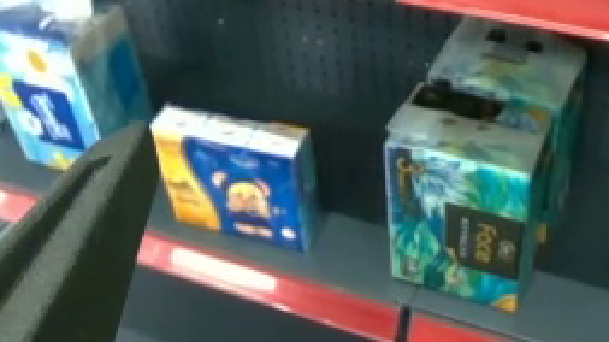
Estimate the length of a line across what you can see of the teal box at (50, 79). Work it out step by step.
Actual size ~ 15.4 cm
Edges: (1, 101), (132, 44)
Size in the image = sqrt((132 - 1)**2 + (101 - 44)**2) = 143 px
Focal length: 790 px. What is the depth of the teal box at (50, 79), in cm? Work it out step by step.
Distance from the camera = focal length * actual size / size in the image = 790 * 15.4 / 143 = 85.1 cm
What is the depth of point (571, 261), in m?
0.826
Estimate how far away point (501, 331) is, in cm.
75.7
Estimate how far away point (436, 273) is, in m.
0.774
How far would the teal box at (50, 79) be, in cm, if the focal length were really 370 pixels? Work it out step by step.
Distance from the camera = focal length * actual size / size in the image = 370 * 15.4 / 143 = 39.8 cm
